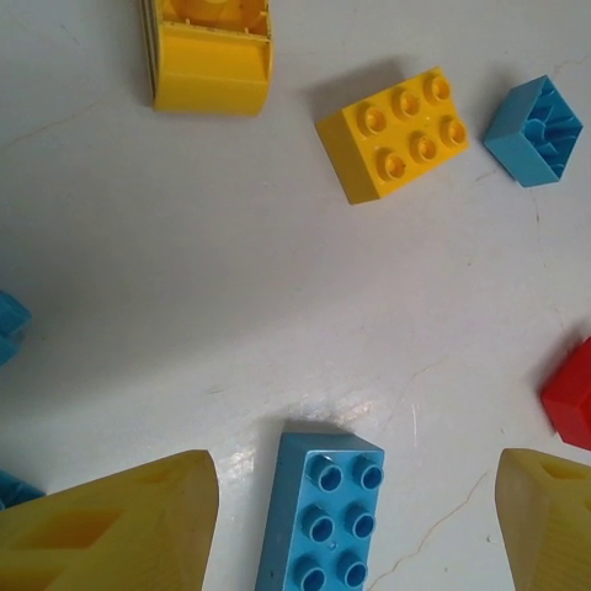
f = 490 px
Would the red plastic brick near x=589, y=394 get closer to the centre if the camera's view shifted left? No
Which half of the photo, right or left, would you crop off to get rid of the red plastic brick near x=589, y=394? Right
